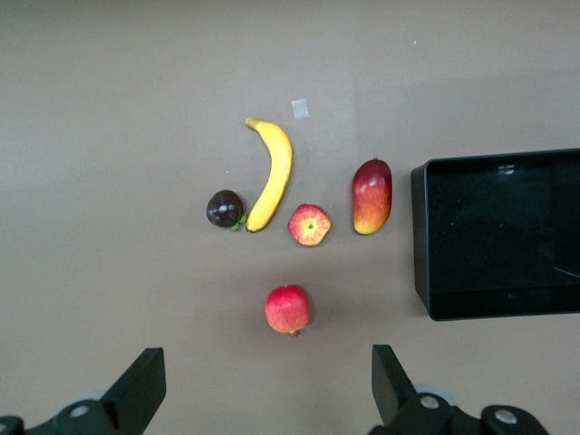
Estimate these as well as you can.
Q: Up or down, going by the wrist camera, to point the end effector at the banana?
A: up
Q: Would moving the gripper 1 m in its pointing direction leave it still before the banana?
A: no
